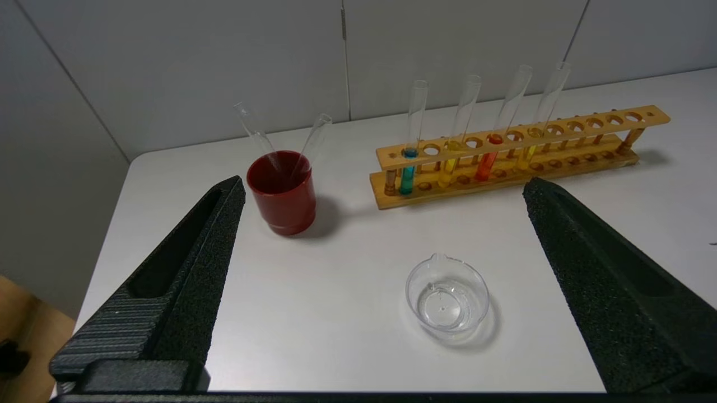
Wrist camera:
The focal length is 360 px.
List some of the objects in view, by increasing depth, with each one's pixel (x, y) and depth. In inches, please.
- clear glass beaker: [447, 296], 16.6 in
- red cup: [287, 209], 17.4 in
- wooden test tube rack: [577, 145], 22.0 in
- glass test tube: [311, 148], 23.3 in

